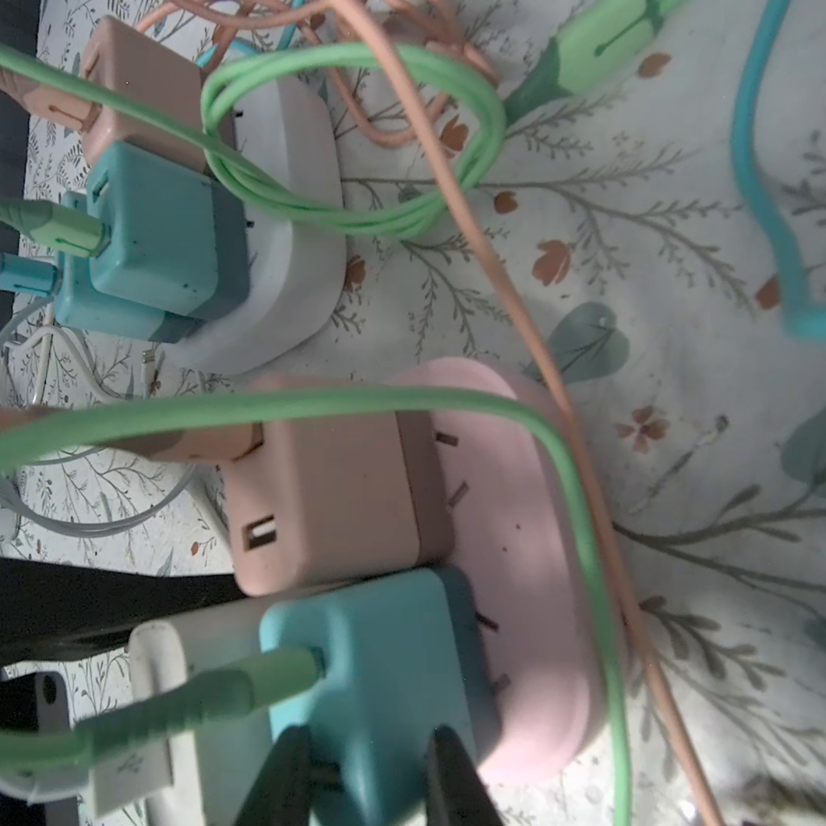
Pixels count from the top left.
- To put a marker next to the pink oval plastic socket block at 532,583 on the side nearest the teal cube-shaped plastic plug, should it go on the right or left of the pink oval plastic socket block at 532,583 in the photo?
- Left
- From the camera's view, which way should the pink oval plastic socket block at 532,583 be slid if it is meant to get closer to the teal cube-shaped plastic plug sideways: left or right?
- Left
